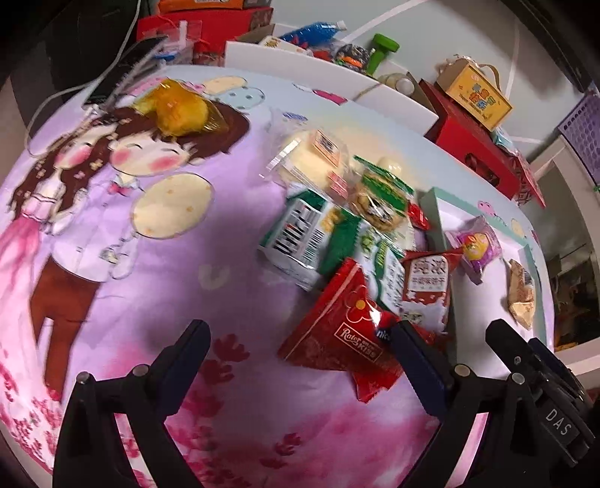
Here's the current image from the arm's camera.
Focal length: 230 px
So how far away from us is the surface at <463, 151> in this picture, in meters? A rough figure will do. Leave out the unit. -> 0.38
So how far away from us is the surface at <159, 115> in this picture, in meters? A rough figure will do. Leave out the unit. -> 0.17
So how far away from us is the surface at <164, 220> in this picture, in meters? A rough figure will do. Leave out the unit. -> 0.15
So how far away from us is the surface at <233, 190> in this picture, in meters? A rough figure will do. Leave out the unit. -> 0.18
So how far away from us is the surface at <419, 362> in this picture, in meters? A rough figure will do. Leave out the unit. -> 0.08
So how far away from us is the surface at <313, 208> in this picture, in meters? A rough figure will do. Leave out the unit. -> 0.16
